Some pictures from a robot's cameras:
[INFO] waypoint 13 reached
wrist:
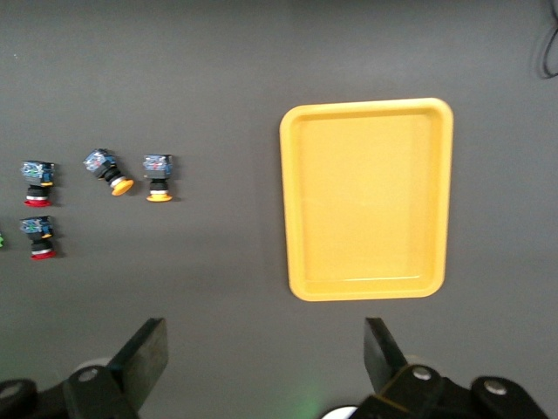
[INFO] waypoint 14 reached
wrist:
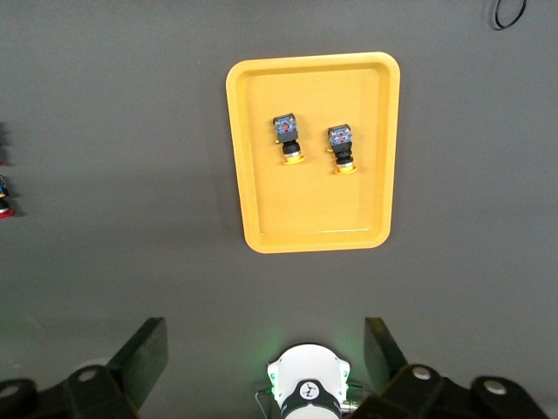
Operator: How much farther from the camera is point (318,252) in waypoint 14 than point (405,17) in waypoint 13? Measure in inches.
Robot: 6.2 inches
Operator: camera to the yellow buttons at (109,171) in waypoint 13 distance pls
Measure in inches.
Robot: about 22.3 inches
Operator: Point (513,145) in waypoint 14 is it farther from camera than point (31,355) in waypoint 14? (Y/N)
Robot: N
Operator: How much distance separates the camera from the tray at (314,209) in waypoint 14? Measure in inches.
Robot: about 24.7 inches
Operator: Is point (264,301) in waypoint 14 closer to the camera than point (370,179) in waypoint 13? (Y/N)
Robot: N
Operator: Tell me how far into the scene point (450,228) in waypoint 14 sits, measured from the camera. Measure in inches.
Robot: about 25.2 inches
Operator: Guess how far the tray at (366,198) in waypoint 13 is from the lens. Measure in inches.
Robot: about 22.7 inches
